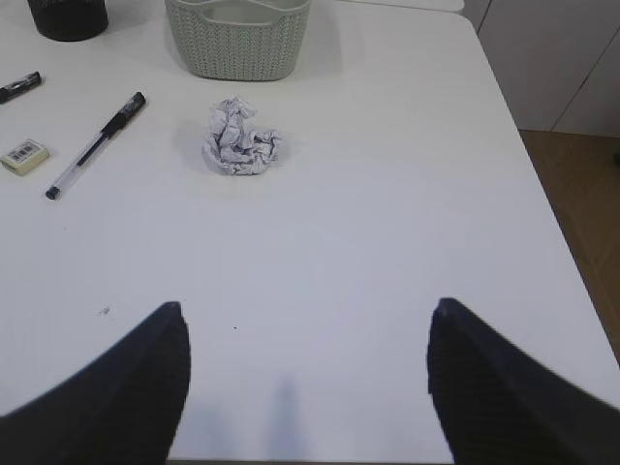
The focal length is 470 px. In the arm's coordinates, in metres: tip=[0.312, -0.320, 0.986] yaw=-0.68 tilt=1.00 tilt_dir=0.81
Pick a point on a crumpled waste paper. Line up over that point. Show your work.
Crumpled waste paper: pixel (239, 144)
Where the gripper would land: (261, 439)
Error right in the image ≈ -0.027 m
Error up in the image ≈ 0.239 m
Image right, in the arm's axes = (cos(yaw), sin(yaw)) = (cos(-0.68), sin(-0.68)) = (0.778, -0.629)
Image up, in the arm's axes = (-sin(yaw), cos(yaw)) = (0.629, 0.778)
Move = error right × image right + error up × image up = -0.027 × (0.778, -0.629) + 0.239 × (0.629, 0.778) = (0.129, 0.203) m
Target = tip + move = (0.312, -0.320) + (0.129, 0.203) = (0.441, -0.117) m
Length of the move = √(0.129² + 0.203²) = 0.241 m
Already lined up (within 0.02 m)? 0.241 ≥ 0.02, so no
